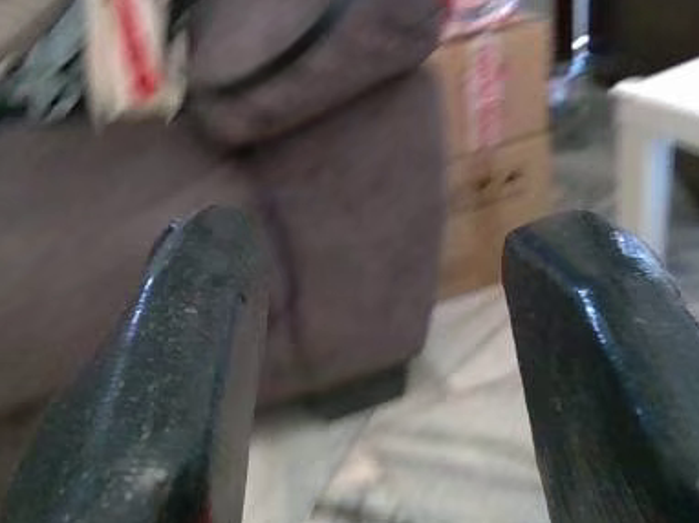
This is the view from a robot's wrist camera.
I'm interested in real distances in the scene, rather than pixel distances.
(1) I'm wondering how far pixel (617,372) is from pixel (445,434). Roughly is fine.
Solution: 37 inches
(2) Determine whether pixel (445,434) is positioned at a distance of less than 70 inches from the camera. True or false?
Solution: true
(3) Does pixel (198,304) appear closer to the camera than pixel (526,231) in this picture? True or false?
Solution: true
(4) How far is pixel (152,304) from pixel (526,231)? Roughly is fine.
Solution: 2 inches
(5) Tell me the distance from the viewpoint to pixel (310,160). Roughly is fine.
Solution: 32 inches
